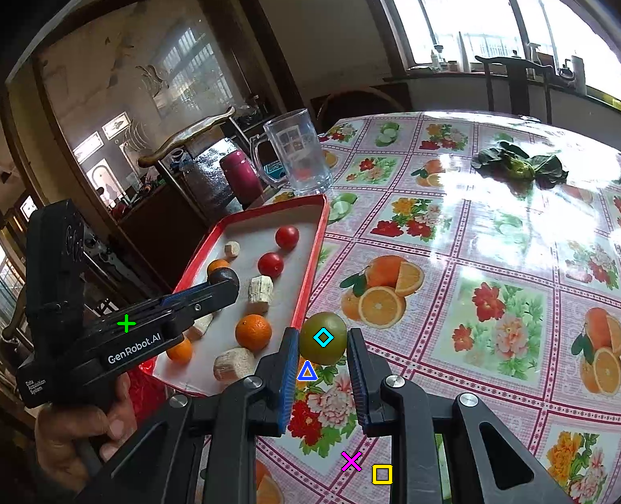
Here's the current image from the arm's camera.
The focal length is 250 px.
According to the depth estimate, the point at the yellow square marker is 113 millimeters from the camera.
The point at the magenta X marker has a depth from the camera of 128 millimeters.
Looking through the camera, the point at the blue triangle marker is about 200 millimeters away.
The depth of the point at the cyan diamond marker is 113 millimeters.
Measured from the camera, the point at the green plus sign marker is 103 millimeters away.
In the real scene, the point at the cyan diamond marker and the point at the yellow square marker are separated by 119 millimeters, point to point.
